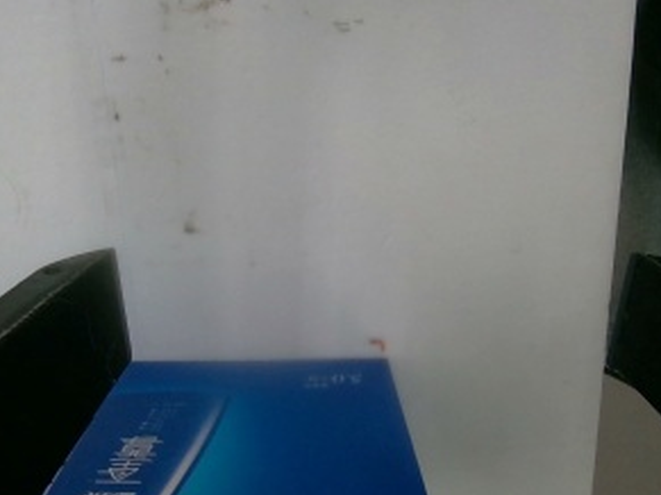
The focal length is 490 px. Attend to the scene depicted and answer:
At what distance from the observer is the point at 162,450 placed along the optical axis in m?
0.217

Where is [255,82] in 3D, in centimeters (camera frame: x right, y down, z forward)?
(-4.2, -9.3, 27.8)

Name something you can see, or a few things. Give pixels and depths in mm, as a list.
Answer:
- blue box (248,455): 214 mm

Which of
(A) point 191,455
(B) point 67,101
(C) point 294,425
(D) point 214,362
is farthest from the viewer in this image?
(D) point 214,362

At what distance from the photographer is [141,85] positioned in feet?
0.907

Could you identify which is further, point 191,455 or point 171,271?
point 171,271

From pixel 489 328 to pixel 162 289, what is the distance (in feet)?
0.674

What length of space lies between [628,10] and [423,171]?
0.460 ft

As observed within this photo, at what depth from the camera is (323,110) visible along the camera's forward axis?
0.282 meters

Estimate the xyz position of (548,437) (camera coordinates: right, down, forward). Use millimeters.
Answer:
(145, 126, 330)

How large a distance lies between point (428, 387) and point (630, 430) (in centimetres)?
20.8

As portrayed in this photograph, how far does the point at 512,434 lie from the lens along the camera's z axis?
0.329 metres

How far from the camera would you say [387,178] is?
291mm

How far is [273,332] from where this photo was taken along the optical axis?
1.015 ft

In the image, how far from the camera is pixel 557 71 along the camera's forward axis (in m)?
0.280

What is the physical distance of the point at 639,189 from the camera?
1.299 ft

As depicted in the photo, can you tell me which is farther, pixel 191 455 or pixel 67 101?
pixel 67 101
